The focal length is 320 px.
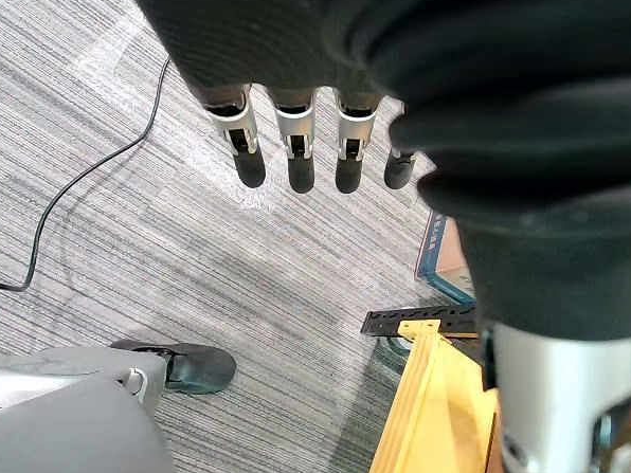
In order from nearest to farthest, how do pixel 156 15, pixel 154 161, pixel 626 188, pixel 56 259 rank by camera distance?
pixel 626 188 → pixel 156 15 → pixel 56 259 → pixel 154 161

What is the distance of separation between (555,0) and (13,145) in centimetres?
67.2

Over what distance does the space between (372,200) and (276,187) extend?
0.22 m

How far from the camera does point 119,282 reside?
0.51 meters

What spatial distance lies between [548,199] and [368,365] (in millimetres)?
645

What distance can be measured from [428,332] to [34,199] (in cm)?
62.2

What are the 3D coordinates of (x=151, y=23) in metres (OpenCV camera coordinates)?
(-0.034, -0.044, 0.068)

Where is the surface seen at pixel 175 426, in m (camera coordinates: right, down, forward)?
(-0.208, 0.284, 0.483)

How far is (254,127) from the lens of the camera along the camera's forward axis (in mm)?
141

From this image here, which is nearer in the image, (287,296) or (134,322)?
(134,322)

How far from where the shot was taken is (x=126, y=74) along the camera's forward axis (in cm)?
58.2

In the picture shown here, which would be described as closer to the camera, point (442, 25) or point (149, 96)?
point (442, 25)

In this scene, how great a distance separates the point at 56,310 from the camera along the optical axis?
46.9cm

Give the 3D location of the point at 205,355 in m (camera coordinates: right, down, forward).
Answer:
(-0.172, 0.187, 0.509)

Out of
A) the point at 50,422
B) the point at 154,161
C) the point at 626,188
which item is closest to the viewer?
the point at 626,188

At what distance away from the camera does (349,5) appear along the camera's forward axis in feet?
0.16

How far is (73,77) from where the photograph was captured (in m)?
0.55

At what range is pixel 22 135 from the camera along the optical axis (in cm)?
50.3

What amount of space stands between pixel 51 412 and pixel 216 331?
1.350 feet

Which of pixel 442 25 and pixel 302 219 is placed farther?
pixel 302 219

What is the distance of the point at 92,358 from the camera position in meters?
0.27

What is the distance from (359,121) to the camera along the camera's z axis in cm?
13.2

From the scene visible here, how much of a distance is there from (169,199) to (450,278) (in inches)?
22.08
